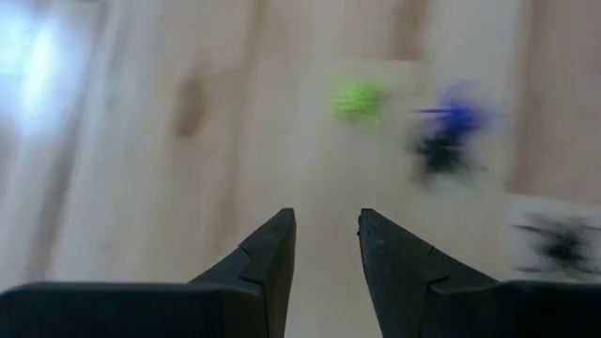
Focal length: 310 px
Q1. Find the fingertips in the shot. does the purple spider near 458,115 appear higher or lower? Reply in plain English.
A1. The purple spider near 458,115 is higher in the shot.

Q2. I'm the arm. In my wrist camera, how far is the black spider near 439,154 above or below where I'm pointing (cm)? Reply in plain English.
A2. A correction of 1.5 centimetres up.

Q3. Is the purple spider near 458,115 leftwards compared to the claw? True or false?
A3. false

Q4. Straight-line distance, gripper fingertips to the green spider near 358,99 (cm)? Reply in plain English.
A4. 6.8 centimetres in a straight line.

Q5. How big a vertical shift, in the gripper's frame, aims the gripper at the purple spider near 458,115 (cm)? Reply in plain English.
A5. You need 3.2 centimetres up.

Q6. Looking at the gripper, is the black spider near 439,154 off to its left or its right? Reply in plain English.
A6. Right, that's it.

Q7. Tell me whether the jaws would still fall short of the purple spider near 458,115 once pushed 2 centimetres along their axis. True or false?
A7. true

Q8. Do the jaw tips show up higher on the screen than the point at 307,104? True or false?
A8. False.

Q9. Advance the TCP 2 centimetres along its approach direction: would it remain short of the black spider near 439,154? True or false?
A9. true

